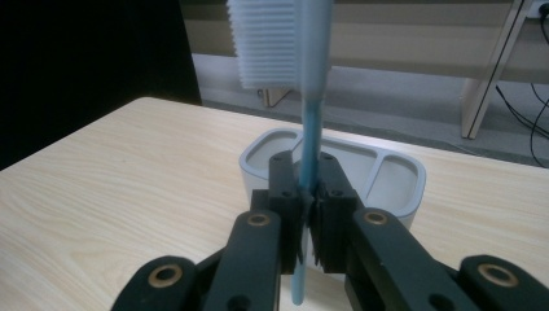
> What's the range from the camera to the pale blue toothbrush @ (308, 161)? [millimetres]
Estimated at 84 mm.
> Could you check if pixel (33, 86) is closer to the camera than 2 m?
yes
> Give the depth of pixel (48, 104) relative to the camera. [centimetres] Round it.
Roughly 104 cm from the viewpoint.
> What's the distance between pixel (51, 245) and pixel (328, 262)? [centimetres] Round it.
Somewhere around 39 cm.
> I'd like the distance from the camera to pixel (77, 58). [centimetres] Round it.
Pixel (77, 58) sits about 112 cm away.
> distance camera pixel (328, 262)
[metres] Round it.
Roughly 0.08 m.
